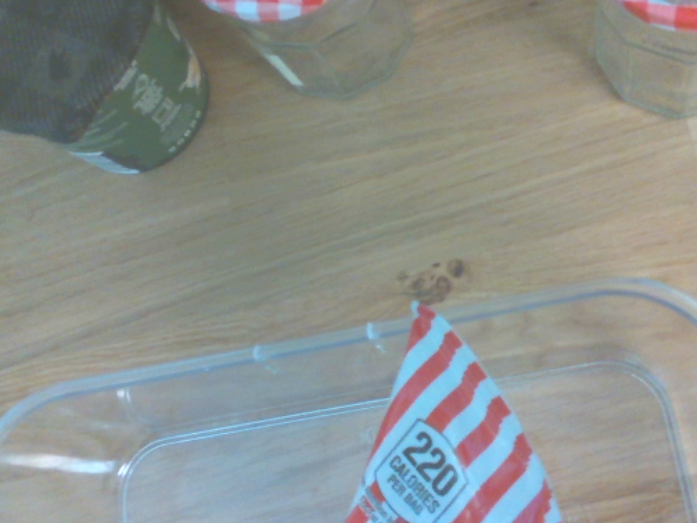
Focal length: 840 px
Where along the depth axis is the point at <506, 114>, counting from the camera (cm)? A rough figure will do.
36
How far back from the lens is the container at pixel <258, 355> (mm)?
285
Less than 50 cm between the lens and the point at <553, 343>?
yes
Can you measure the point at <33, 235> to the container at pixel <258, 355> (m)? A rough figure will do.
0.18
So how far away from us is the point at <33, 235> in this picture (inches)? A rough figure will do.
16
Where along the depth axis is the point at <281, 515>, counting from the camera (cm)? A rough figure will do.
35
